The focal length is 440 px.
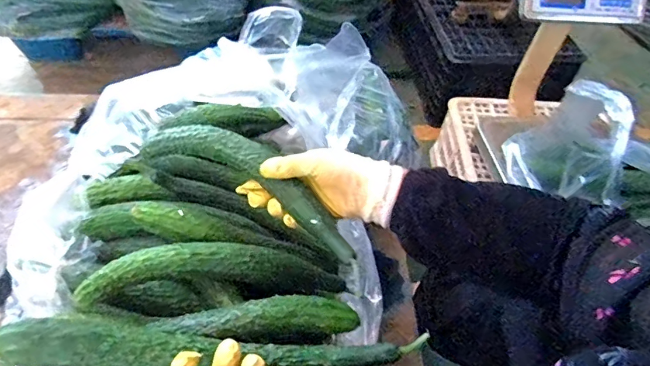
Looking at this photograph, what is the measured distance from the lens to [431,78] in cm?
127.0

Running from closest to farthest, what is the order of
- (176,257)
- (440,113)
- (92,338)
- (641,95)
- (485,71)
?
(92,338) → (176,257) → (485,71) → (440,113) → (641,95)

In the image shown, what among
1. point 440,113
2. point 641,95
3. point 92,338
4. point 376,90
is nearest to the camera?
point 92,338

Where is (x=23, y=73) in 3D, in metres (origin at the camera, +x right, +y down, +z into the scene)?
(-0.930, -0.336, 1.355)

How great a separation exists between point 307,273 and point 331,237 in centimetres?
8.6

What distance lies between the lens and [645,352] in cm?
21.8

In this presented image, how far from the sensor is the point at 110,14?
123.9 cm

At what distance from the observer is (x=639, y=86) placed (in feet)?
5.45

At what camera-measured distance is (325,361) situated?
0.41 meters

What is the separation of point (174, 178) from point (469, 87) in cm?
88.5

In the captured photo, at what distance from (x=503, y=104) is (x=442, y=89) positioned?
0.20 metres

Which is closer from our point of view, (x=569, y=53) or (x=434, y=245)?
(x=434, y=245)

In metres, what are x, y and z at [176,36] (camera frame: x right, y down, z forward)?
(-0.416, -0.409, 1.228)

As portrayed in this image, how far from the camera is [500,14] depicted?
4.062 feet

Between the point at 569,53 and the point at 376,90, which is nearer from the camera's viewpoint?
the point at 376,90

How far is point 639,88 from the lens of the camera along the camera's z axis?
166.4 cm

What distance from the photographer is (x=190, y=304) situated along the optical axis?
52.0 centimetres

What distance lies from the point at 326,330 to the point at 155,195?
299 mm

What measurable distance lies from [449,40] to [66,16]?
1049 millimetres

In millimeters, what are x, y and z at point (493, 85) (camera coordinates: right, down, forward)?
(442, -258, 1157)

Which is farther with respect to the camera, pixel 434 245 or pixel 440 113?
pixel 440 113

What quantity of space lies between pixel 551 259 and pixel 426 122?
976mm

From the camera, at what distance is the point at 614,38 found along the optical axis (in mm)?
1620
